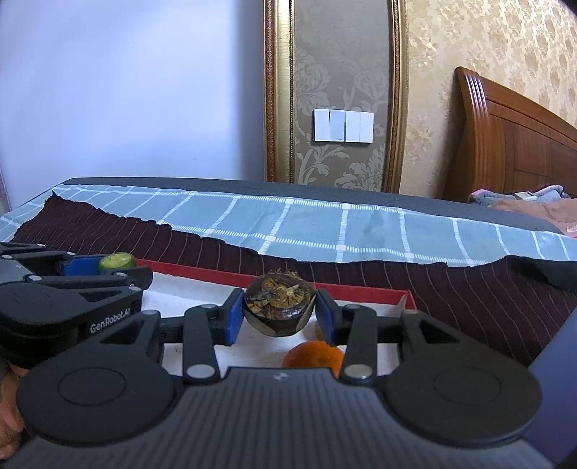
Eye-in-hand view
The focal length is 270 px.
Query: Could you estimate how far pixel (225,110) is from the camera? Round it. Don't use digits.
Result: Twenty-nine inches.
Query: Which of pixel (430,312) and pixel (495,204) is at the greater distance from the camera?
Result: Pixel (495,204).
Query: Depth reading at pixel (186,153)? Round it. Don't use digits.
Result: Thirty-two inches.
